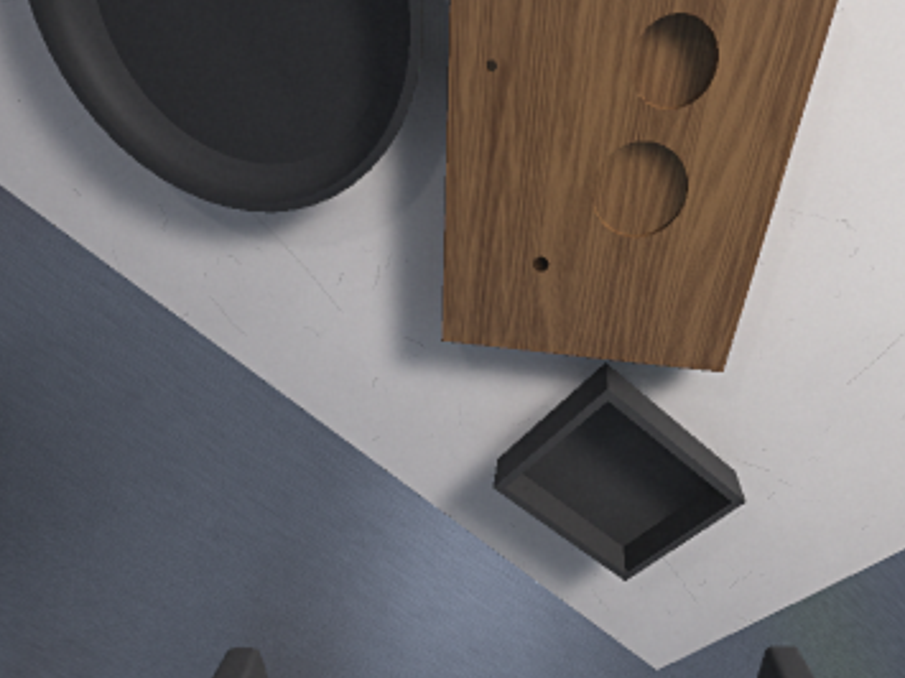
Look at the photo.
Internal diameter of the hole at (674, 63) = 3.2 centimetres
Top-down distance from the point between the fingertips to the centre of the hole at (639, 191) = 6.1 centimetres
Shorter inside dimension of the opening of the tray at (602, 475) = 8.0 centimetres
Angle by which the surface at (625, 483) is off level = 0 degrees
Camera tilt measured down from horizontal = 61 degrees
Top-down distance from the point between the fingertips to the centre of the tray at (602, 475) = 12.1 centimetres
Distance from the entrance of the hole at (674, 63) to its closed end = 0.8 centimetres
